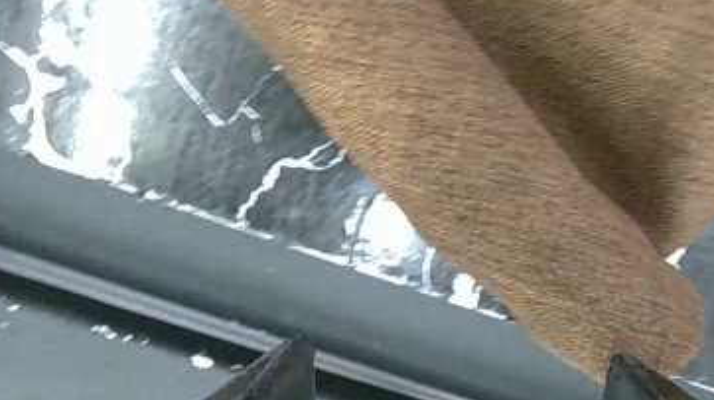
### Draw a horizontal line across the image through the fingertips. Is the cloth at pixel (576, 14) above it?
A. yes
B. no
A

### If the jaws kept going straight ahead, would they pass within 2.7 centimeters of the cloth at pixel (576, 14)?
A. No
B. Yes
A

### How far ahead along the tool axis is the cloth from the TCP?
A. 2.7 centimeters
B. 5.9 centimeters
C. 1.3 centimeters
B

